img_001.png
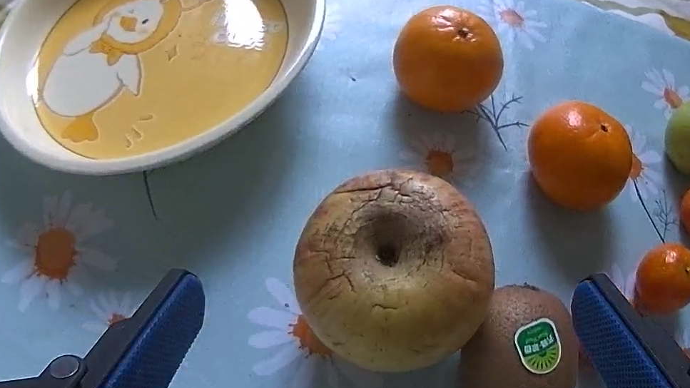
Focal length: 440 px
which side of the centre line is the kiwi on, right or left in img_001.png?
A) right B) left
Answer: A
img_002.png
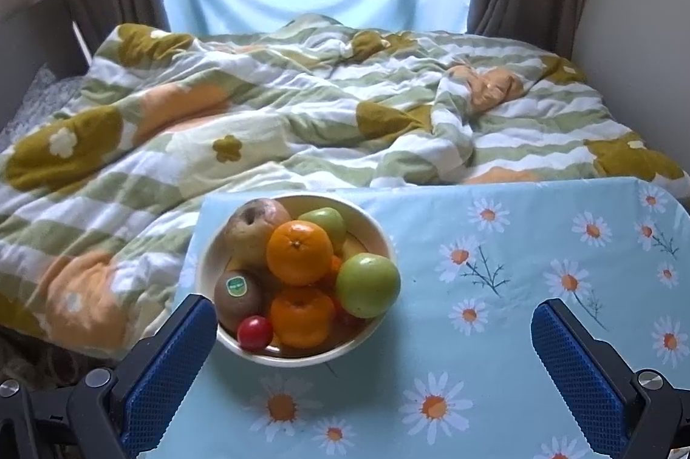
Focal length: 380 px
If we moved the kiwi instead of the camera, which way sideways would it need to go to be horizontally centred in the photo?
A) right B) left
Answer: A
